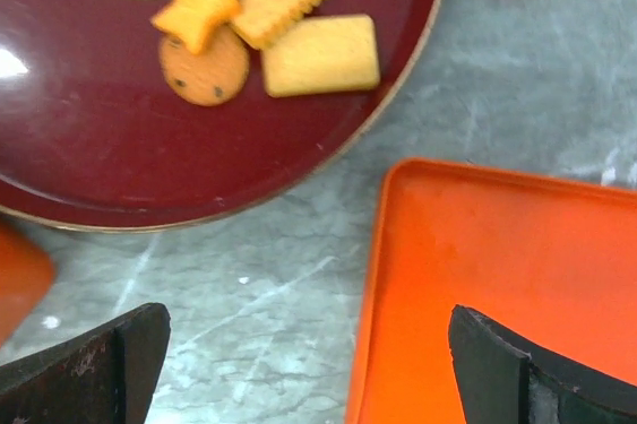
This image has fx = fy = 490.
Would the horizontal pixel coordinate of the centre be smaller than that of the dark red plate at column 2, row 78?
a. no b. yes
a

Does hugging the left side of the frame give less or more clearance from the orange box at column 6, row 268 than hugging the right side?
a. more b. less
b

